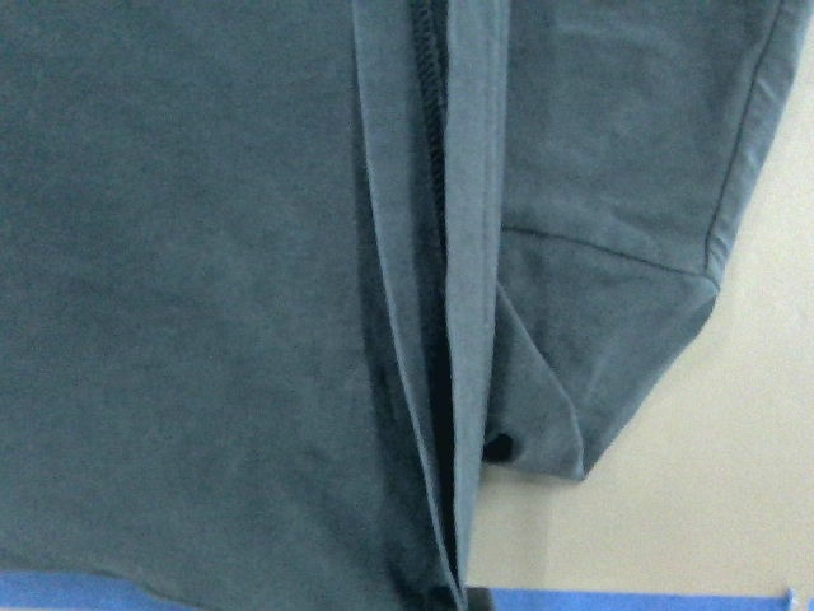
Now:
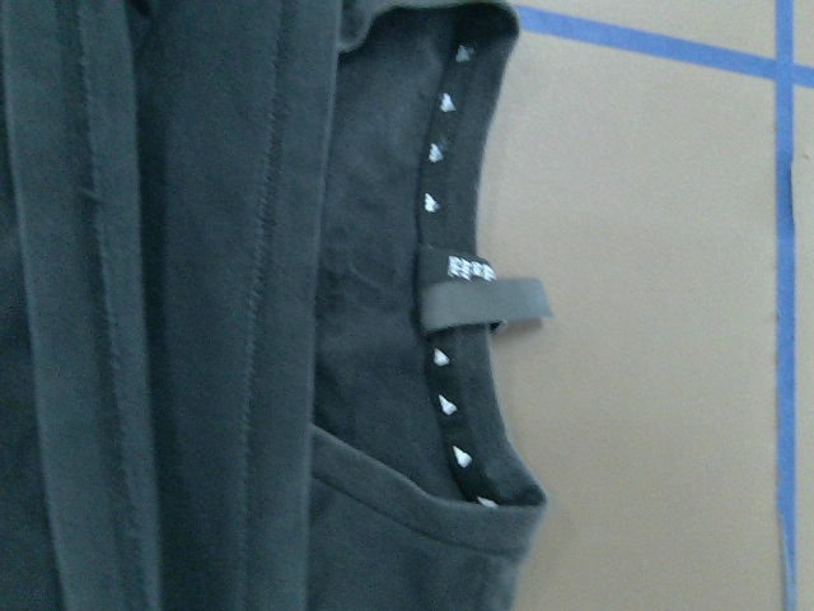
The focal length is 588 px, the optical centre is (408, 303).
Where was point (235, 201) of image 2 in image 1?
out of view
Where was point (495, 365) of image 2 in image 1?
out of view
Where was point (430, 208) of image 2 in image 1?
out of view
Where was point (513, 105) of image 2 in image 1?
out of view
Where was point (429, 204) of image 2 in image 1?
out of view
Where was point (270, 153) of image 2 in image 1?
out of view
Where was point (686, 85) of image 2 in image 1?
out of view
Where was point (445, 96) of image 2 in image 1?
out of view
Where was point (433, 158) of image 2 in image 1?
out of view
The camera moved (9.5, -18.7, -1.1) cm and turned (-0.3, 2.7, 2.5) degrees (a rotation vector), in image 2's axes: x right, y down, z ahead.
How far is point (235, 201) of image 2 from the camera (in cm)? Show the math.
Match in image 1: out of view, so can't triangulate
Depth ≈ 20.3 cm
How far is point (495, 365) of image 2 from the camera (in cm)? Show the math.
Match in image 1: out of view, so can't triangulate
Depth ≈ 22.6 cm
